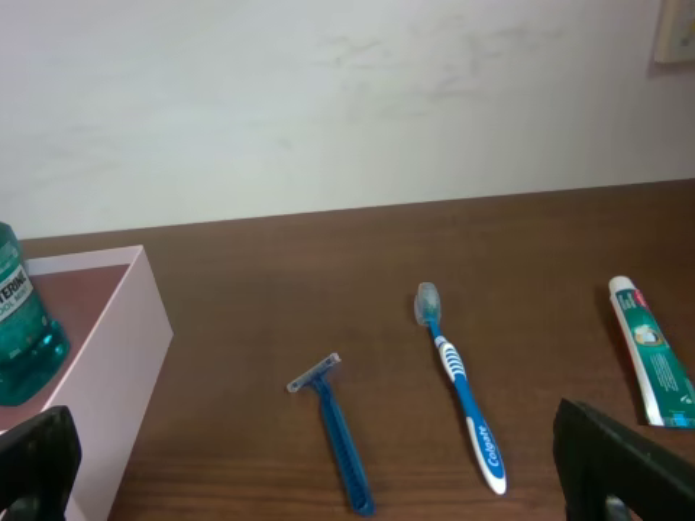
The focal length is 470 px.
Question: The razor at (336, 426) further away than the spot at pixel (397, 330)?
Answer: no

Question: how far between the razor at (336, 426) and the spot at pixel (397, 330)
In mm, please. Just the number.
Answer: 117

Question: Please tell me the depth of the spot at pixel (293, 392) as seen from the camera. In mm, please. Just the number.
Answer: 343

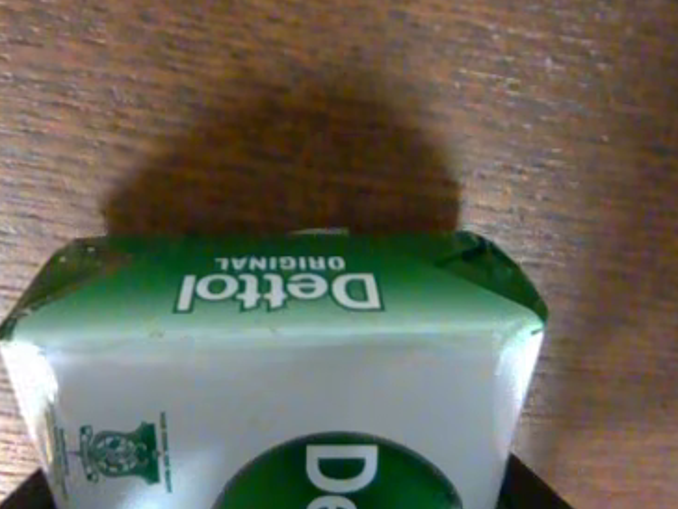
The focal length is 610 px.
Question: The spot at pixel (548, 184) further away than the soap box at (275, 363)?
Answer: yes

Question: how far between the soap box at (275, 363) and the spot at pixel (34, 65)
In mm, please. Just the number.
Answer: 47

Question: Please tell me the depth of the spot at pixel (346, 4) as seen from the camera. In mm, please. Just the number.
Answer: 70

